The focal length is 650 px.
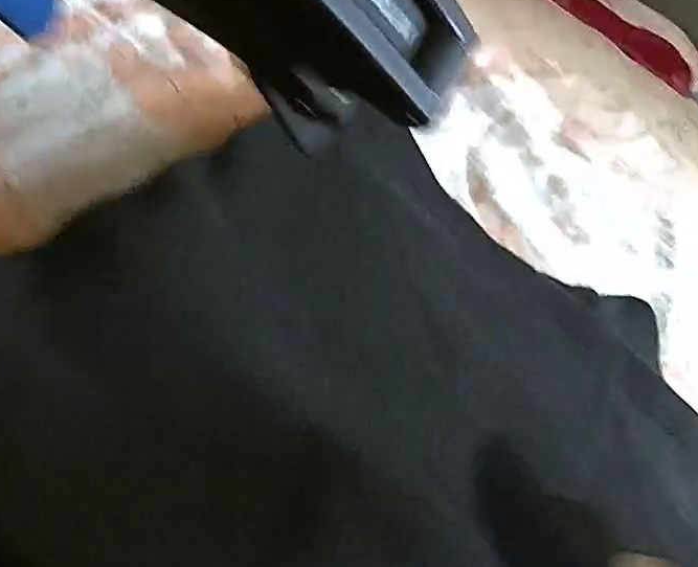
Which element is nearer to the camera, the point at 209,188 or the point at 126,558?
the point at 126,558

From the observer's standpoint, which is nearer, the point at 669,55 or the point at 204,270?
the point at 204,270

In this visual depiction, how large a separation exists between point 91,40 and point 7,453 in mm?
214

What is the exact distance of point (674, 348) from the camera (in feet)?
1.013

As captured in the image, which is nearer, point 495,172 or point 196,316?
point 196,316

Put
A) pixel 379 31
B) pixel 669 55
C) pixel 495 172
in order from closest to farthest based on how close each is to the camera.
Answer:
pixel 379 31 < pixel 495 172 < pixel 669 55

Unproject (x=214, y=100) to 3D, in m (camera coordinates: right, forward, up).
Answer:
(-0.054, 0.247, 0.074)

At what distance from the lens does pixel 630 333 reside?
0.776 ft

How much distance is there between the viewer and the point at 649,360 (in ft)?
0.760

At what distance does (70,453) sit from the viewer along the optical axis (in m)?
0.096

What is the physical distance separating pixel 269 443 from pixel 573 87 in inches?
28.40

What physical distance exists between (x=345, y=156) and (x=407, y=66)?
0.416 feet

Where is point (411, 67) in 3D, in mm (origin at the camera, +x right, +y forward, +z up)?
(9, 82, 29)

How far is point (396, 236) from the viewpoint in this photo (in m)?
0.190

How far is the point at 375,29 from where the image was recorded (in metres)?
0.075

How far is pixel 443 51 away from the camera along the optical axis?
0.085 m

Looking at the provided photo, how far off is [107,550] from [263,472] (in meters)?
0.033

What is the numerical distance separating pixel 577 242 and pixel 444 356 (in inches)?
7.87

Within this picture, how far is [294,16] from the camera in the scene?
0.076m

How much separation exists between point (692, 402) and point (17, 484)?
11.60 inches

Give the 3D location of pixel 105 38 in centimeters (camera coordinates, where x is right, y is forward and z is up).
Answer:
(-10.6, 25.4, 10.8)

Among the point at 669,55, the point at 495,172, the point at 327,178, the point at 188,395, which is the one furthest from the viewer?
the point at 669,55

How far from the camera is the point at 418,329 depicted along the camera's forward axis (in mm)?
169
